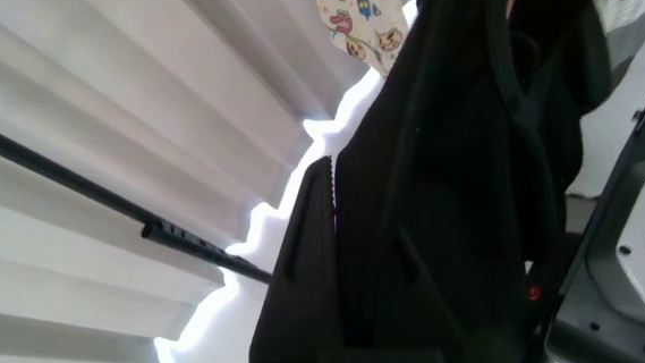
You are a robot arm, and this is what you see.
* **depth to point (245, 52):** 108.2 cm
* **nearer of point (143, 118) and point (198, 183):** point (143, 118)
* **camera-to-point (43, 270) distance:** 85.9 cm
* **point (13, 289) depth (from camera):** 82.6 cm
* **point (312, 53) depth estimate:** 125.1 cm
